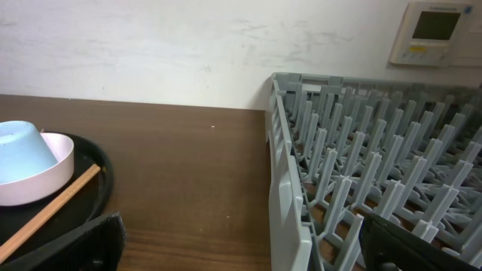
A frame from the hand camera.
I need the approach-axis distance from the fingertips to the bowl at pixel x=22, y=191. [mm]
~167 mm.
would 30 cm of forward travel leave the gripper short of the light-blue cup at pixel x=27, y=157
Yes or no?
No.
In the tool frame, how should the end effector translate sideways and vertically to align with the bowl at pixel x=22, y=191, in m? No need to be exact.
Left by 0.27 m and down by 0.12 m.
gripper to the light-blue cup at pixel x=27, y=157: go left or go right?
Left.
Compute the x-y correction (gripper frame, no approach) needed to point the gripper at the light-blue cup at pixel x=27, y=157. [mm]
Left by 267 mm and down by 81 mm.
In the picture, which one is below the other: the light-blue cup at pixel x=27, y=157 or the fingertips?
The fingertips.
